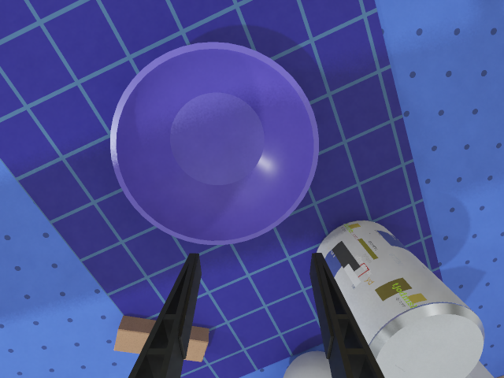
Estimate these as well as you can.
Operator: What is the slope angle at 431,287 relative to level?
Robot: 90°
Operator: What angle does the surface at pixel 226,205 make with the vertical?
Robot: 42°
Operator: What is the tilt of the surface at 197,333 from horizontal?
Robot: 90°
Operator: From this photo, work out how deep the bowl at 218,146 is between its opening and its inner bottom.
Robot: 4.0 cm
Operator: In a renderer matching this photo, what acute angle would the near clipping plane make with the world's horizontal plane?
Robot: 22°
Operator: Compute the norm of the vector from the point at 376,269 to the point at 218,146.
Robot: 13.9 cm
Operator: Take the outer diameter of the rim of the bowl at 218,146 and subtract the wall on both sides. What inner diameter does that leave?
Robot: 12.1 cm
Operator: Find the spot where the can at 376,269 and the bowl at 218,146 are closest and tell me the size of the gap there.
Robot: 5.8 cm
